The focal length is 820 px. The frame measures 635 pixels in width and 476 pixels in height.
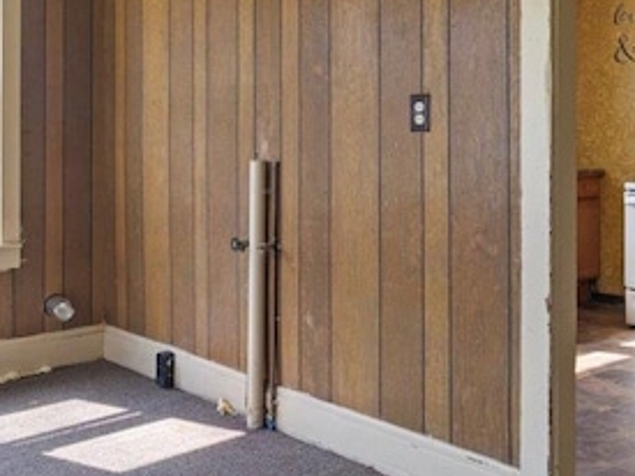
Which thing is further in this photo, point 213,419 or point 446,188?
point 213,419

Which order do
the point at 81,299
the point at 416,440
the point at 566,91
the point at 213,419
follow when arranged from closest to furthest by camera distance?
the point at 566,91 < the point at 416,440 < the point at 213,419 < the point at 81,299

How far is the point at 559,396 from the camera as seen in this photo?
242 cm

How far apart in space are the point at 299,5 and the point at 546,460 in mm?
1762

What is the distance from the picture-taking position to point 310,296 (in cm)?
313

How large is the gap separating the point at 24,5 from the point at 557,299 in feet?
9.10

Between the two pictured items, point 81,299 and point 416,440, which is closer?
point 416,440

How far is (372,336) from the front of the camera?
2.91 meters

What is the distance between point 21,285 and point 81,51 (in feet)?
3.96

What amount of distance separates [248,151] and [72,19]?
135cm

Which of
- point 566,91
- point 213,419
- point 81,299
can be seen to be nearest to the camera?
point 566,91

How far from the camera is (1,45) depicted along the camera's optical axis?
12.0 ft

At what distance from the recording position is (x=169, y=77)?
3683 mm

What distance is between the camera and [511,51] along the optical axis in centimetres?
242

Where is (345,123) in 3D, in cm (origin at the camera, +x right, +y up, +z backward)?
(9, 41, -293)

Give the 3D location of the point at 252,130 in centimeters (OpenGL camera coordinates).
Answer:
(-27, 44, -329)

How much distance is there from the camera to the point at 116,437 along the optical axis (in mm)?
3105

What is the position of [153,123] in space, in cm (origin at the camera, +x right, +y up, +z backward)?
(-78, 55, -381)

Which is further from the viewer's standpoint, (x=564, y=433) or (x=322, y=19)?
(x=322, y=19)

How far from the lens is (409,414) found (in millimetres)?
2805

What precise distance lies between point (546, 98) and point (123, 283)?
247 cm

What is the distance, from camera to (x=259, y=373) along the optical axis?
10.6 feet

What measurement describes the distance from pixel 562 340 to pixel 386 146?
83cm
